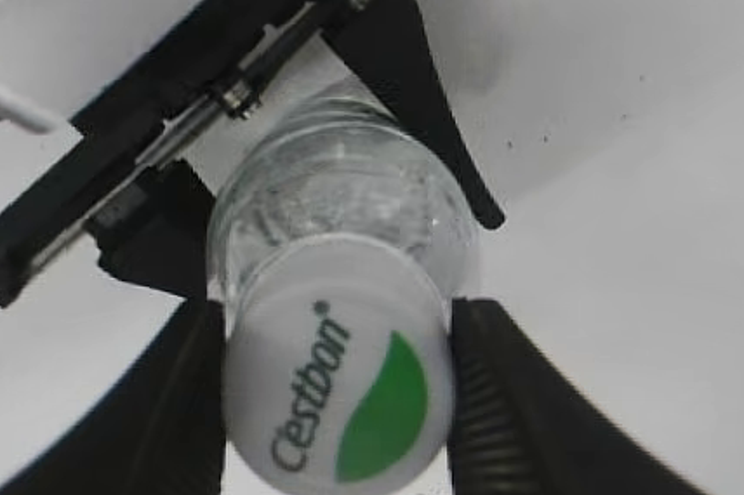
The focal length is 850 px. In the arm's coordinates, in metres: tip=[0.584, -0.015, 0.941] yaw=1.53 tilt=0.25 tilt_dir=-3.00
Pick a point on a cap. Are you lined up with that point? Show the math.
Cap: at (336, 391)
Going straight down, the gripper lands at: (340, 365)
Gap right in the image ≈ 0.000 m
Gap up in the image ≈ 0.004 m
Image right, in the arm's axes = (cos(yaw), sin(yaw)) = (cos(1.53), sin(1.53)) = (0.041, 0.999)
Image up, in the arm's axes = (-sin(yaw), cos(yaw)) = (-0.999, 0.041)
Move = gap right * image right + gap up * image up = 0.000 * (0.041, 0.999) + 0.004 * (-0.999, 0.041) = (-0.004, 0.000) m
Target = tip + move = (0.584, -0.015) + (-0.004, 0.000) = (0.580, -0.015) m
Length of the move = sqrt((-0.004)^2 + 0.000^2) = 0.004 m
Lined up (within 0.02 m)? 0.004 < 0.02, so yes
